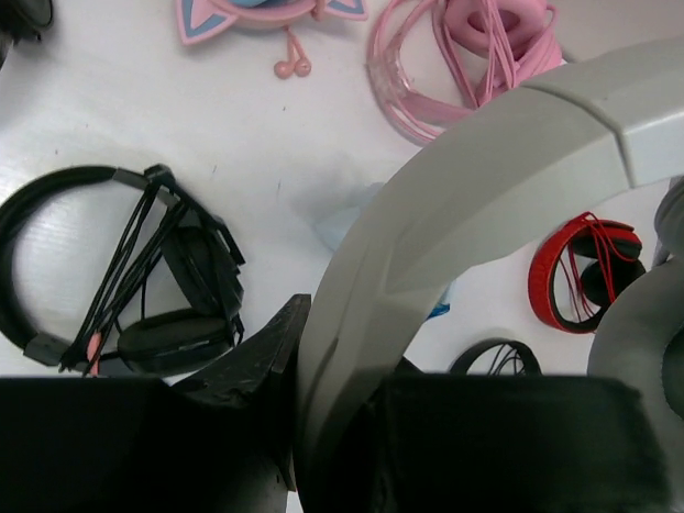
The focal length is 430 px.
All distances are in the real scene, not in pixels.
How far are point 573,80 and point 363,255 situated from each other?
0.045 metres

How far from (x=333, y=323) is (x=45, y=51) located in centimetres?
37.2

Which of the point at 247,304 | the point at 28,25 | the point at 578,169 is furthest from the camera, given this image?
the point at 247,304

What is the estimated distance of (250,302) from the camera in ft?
1.385

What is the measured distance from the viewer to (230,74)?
0.395m

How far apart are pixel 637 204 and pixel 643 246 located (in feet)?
0.268

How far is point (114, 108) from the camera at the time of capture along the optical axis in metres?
0.353

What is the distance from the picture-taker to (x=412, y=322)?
75 mm

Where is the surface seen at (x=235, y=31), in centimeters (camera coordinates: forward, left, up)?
(39.4, 9.7, 20.6)

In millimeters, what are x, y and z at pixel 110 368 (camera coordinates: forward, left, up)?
(330, 178, -86)

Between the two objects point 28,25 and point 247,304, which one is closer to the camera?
point 28,25

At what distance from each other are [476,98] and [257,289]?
1.086ft

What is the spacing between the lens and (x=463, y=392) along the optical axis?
3.9cm

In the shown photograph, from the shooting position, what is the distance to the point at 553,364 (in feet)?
2.184

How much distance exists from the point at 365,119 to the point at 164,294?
0.272 metres

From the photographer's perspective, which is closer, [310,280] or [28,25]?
[28,25]

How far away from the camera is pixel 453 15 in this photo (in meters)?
0.467

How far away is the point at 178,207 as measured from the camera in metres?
0.332

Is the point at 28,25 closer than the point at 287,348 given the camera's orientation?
No

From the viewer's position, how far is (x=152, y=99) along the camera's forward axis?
1.199 feet

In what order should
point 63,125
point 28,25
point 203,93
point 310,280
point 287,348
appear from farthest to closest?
point 310,280 > point 203,93 > point 63,125 > point 28,25 > point 287,348

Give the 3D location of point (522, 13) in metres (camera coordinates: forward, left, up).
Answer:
(0.441, -0.187, 0.251)

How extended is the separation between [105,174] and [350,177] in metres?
0.236
